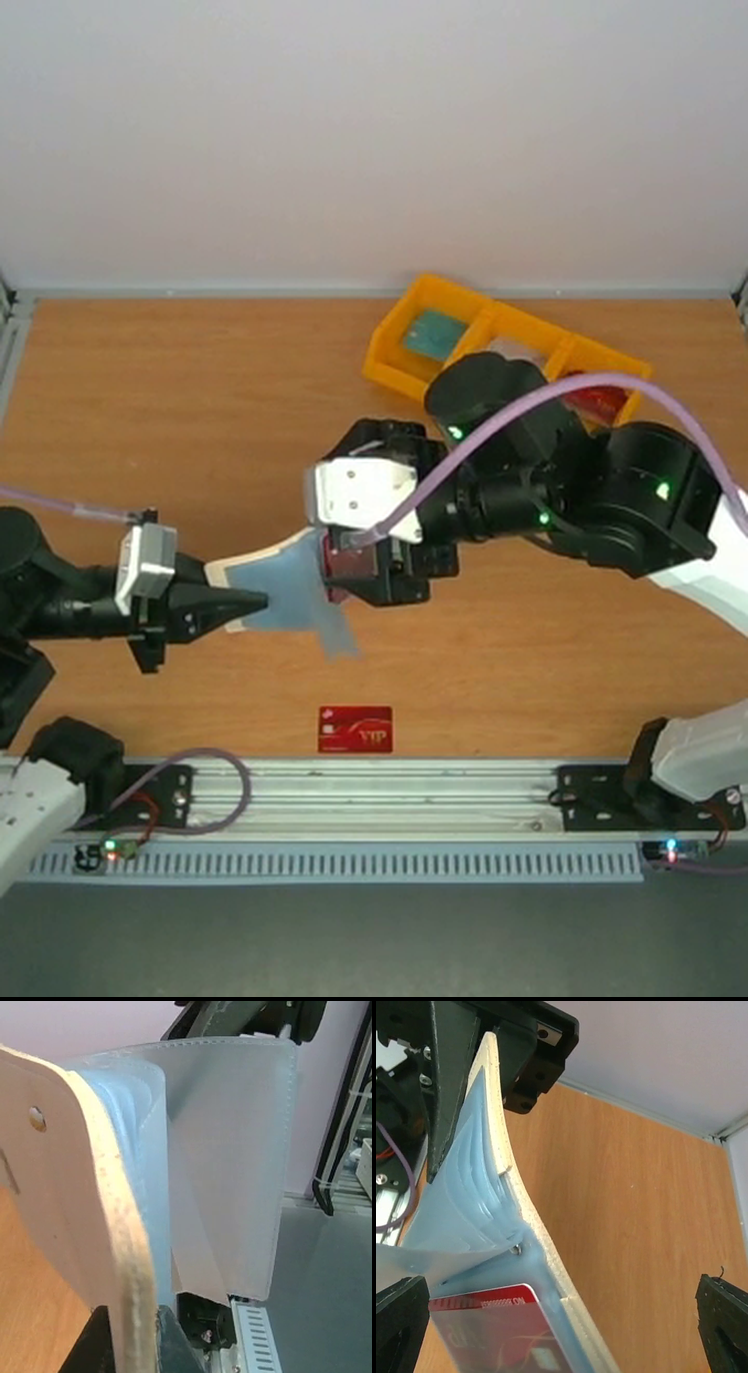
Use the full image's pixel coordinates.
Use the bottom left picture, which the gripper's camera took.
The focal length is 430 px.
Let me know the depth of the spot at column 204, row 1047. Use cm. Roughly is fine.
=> 13
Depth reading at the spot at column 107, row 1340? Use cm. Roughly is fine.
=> 8
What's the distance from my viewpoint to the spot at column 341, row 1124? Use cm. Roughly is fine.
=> 81
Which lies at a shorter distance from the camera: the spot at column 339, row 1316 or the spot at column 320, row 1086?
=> spot at column 339, row 1316
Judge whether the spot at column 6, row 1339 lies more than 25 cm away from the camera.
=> yep
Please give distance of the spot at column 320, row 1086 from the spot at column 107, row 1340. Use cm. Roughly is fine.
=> 79
